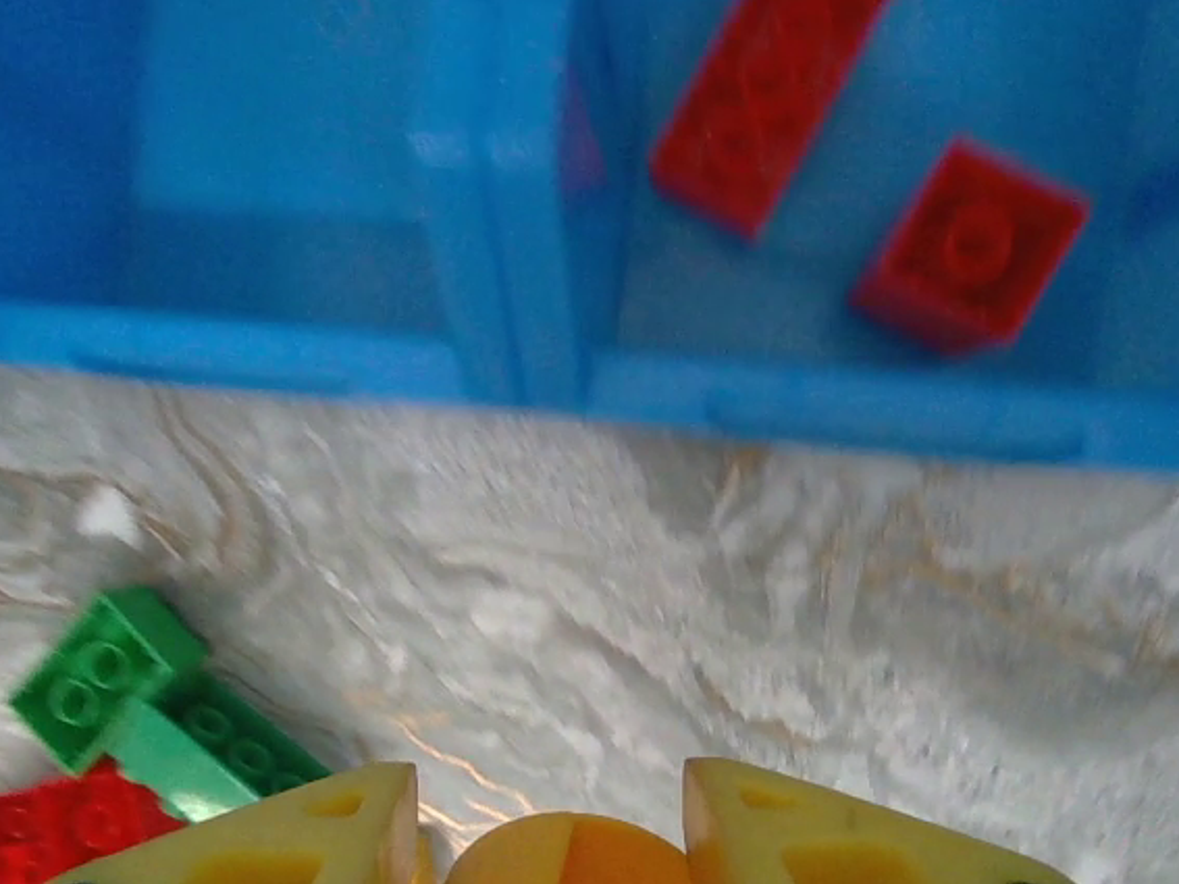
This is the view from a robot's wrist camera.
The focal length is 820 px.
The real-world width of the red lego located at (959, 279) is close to 3.2 cm.
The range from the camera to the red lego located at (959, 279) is 17.8 cm.
